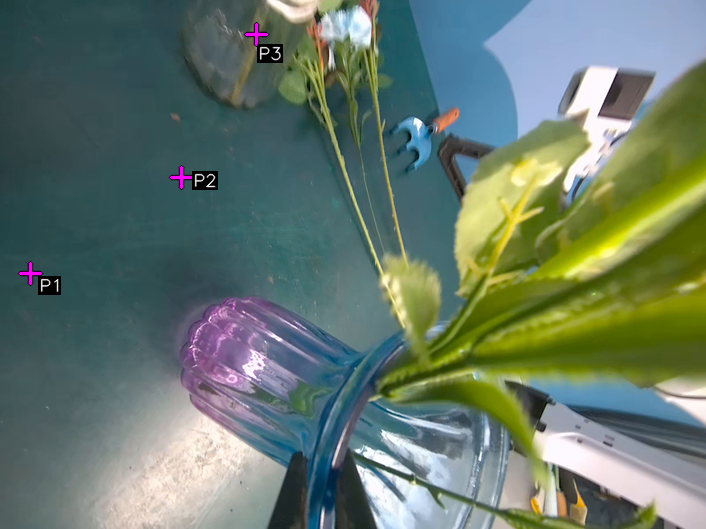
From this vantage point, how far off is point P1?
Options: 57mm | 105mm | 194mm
194mm
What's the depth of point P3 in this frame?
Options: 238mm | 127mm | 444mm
238mm
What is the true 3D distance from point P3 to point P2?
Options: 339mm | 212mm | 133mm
133mm
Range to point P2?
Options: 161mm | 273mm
273mm
